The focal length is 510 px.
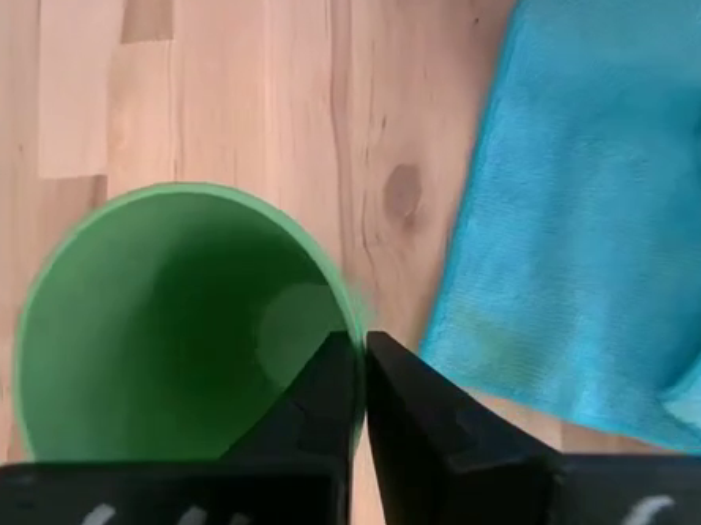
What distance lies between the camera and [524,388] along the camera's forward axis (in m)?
0.221

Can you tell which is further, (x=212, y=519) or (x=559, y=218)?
(x=559, y=218)

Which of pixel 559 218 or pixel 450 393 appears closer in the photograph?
pixel 450 393

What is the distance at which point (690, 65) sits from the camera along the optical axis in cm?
18.6

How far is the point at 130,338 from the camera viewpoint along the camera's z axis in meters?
0.133

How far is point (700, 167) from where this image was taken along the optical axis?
0.208m

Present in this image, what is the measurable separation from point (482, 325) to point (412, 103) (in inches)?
4.16

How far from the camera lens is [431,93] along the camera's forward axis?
0.779 feet

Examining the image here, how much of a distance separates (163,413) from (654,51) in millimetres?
209

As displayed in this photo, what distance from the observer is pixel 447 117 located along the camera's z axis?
23.6cm

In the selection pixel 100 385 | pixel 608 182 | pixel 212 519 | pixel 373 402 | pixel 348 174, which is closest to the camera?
pixel 212 519

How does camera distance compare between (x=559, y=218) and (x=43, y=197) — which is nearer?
(x=559, y=218)

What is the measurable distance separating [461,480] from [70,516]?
0.038m

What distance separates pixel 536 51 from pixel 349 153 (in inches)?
3.54

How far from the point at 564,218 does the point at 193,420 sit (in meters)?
0.168

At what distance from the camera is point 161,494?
0.109 feet

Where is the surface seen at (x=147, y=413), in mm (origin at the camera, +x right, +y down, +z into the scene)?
(-54, 41, 133)

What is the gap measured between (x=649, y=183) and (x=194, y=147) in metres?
0.205

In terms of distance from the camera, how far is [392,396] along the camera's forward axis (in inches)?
3.11

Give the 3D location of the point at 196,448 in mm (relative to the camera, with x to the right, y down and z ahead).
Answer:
(-43, 52, 138)

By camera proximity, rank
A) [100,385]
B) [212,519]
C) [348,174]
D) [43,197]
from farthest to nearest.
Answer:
[43,197], [348,174], [100,385], [212,519]

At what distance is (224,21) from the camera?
0.255 metres

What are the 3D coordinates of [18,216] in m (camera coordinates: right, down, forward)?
(-0.183, -0.025, 0.268)
